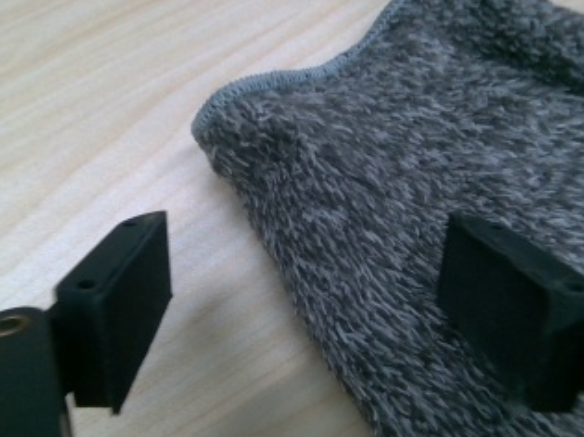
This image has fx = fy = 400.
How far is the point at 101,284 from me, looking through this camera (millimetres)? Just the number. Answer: 64
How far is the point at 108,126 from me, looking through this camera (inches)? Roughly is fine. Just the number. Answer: 5
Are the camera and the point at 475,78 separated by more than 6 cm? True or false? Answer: true
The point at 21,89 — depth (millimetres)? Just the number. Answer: 145
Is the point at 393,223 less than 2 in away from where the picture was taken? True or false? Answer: false
